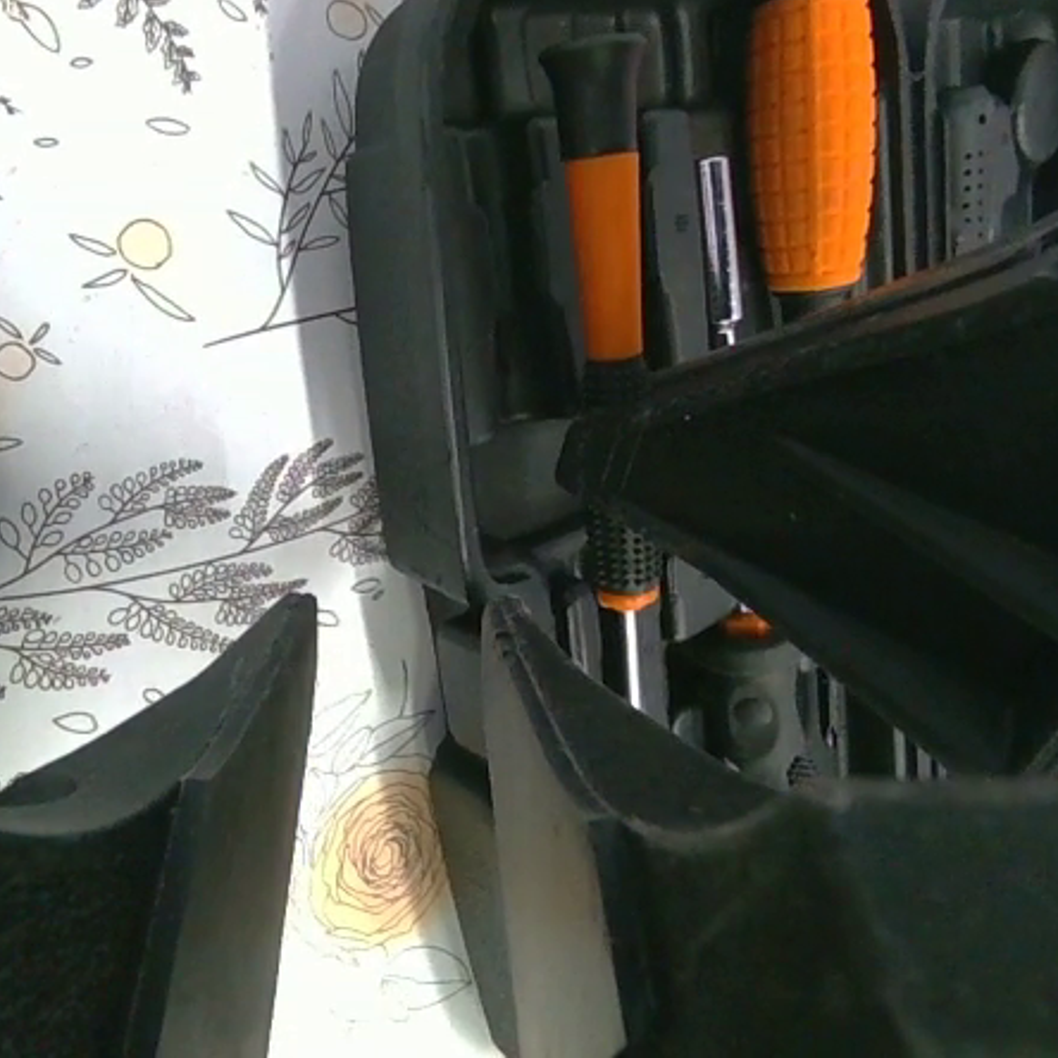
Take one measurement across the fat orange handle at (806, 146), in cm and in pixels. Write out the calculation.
True size ≈ 2.6 cm
Edges: (751, 146), (875, 146)
Size in the image = 875 - 751 = 124 px
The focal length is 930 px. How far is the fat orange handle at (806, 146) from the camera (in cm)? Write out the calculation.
Depth = focal length * true size / size in the image = 930 * 2.6 / 124 = 19.5 cm
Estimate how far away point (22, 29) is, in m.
0.13
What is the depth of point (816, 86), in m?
0.19
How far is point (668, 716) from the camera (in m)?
0.22
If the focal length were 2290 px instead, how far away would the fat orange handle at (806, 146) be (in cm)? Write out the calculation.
Depth = focal length * true size / size in the image = 2290 * 2.6 / 124 = 48.0 cm
